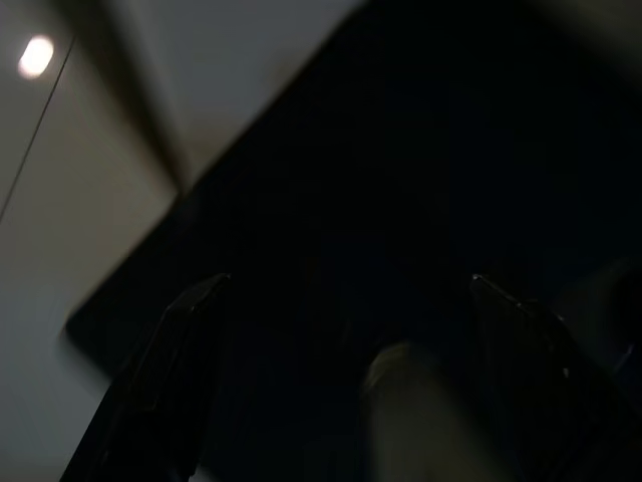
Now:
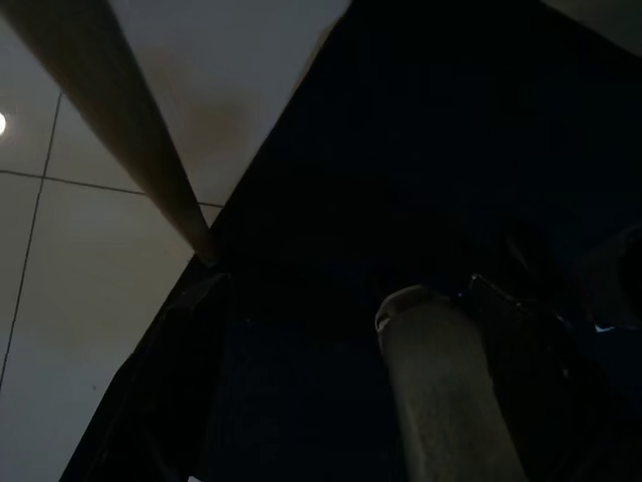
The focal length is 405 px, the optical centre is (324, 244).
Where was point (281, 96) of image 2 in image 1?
[312, 31]
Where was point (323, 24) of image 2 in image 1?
out of view
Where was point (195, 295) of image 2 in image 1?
on the gripper
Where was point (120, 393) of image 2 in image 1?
on the gripper
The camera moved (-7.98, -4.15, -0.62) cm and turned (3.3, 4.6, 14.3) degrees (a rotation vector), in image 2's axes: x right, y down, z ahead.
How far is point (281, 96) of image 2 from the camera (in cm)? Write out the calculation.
Match in image 1: (312, 31)
Lens distortion: small
Corrected for the turn = (312, 31) rotated by (-3.3, -4.6, -14.3) degrees = (232, 71)
Disparity in x = 232 - 281 = -49 px
Pixels from centre = 232 - 324 = -92 px
Depth = (focal length * move right - pixels from centre * move ahead) / disparity = (405 * (-7.98) - (-92) * (-0.62)) / (-49) = (-3231.9 - 57.04) / (-49) = -3288.94 / (-49) = 67.1 cm
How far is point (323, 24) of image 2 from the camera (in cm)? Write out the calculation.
Match in image 1: out of view, so can't triangulate
Depth ~ 67.8 cm
